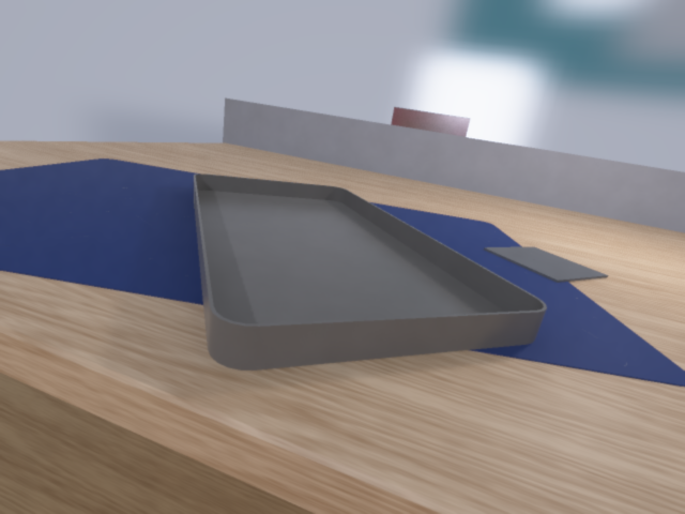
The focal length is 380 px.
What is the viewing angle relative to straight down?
About 71 degrees.

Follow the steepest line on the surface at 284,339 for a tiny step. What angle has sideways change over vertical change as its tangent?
About 0 degrees.

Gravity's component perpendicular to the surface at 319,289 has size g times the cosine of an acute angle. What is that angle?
About 0 degrees.

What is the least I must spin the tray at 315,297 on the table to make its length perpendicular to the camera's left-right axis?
About 24 degrees.

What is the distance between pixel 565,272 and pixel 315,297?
About 0.304 meters.

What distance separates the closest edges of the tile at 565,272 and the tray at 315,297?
About 0.108 meters.

